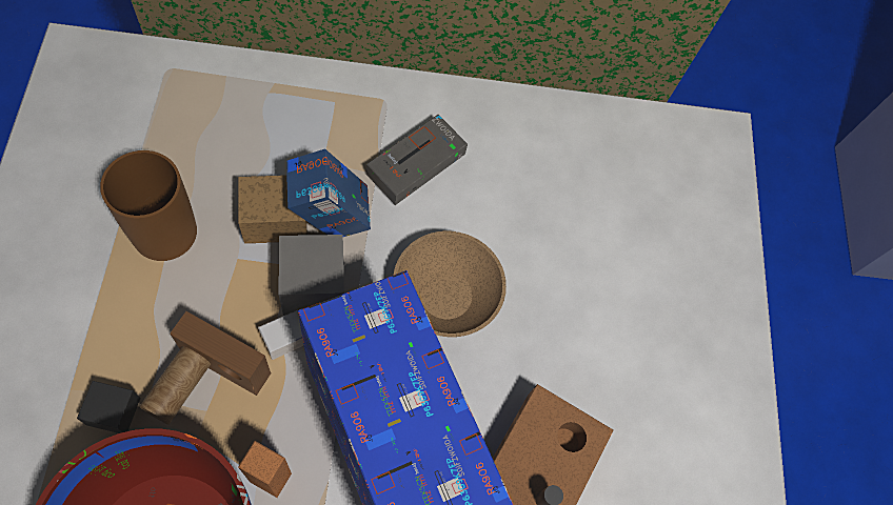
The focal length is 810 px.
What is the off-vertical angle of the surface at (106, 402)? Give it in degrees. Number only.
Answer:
90
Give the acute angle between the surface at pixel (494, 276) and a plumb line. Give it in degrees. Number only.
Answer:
32
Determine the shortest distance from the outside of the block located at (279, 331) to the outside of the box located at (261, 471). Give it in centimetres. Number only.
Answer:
8
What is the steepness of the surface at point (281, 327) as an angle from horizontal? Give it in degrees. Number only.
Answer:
0
